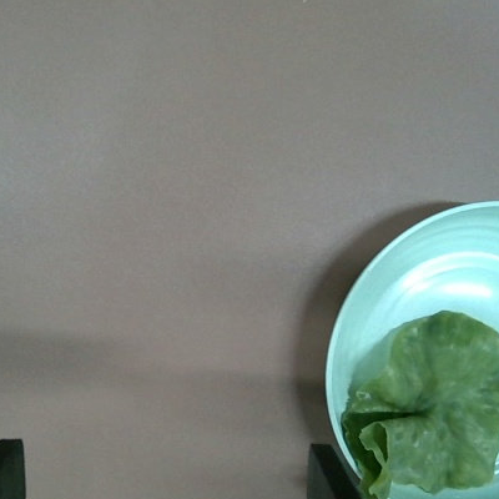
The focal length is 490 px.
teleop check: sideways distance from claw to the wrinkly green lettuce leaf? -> 6.1 inches right
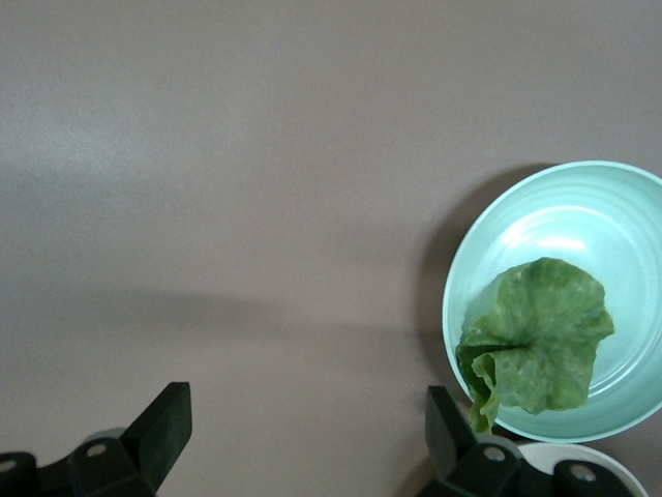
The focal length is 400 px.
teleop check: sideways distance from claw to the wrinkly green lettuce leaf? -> 6.0 inches right
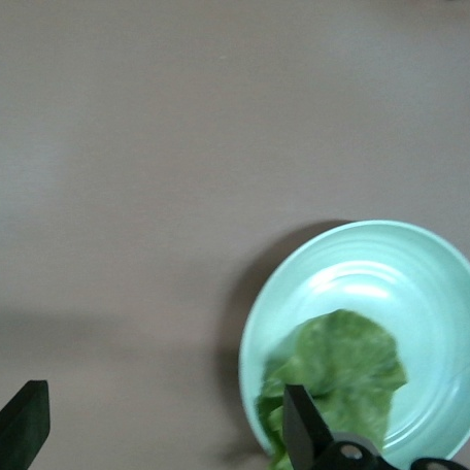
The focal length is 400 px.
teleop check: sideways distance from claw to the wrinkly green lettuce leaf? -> 4.6 inches right
